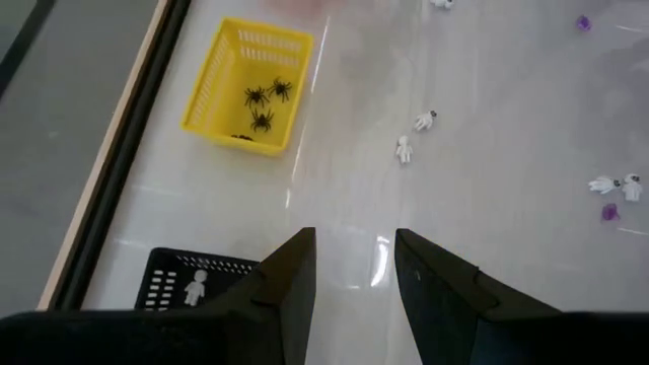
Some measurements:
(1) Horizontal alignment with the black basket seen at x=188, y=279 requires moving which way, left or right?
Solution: left
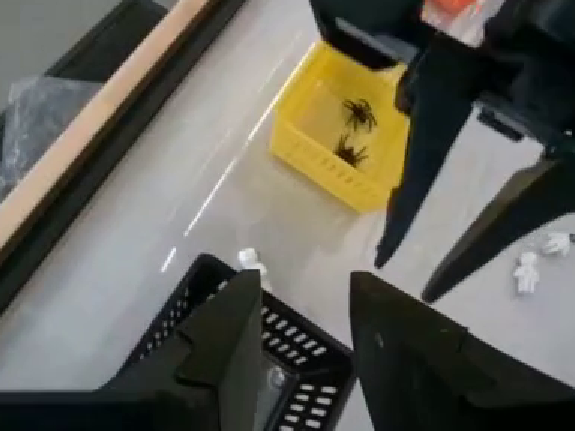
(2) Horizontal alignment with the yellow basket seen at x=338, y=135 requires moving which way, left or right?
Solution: right
